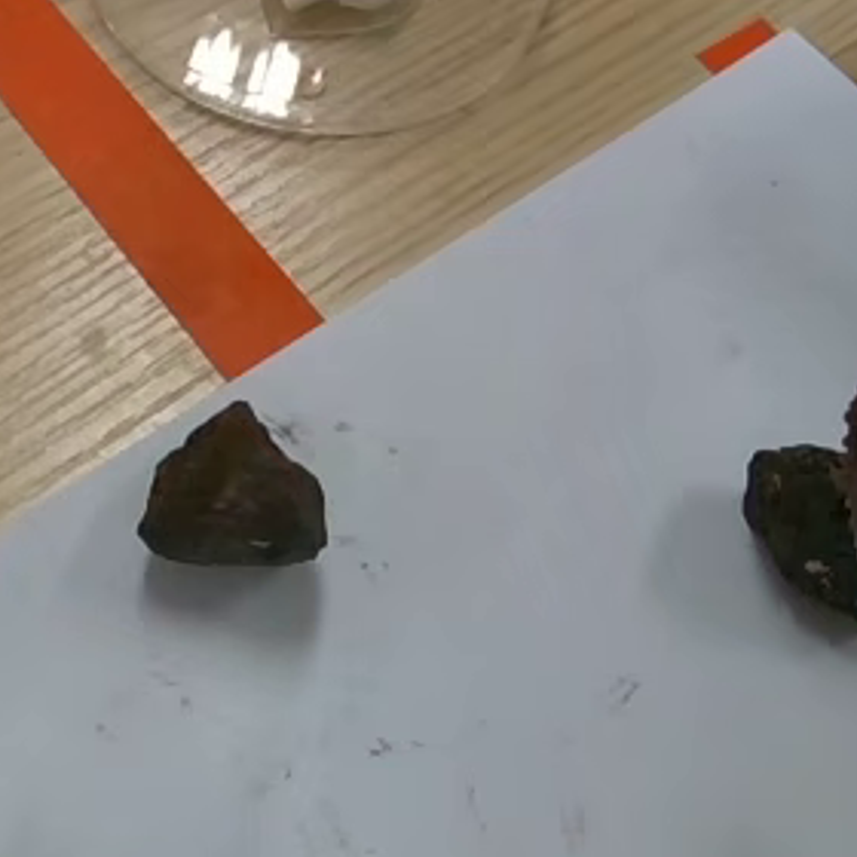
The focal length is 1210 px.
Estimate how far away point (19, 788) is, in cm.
16.0
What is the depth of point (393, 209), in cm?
20.8
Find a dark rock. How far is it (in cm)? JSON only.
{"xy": [234, 500], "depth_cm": 16.4}
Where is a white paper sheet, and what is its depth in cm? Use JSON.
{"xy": [497, 806], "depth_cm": 16.4}
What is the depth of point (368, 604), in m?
0.176
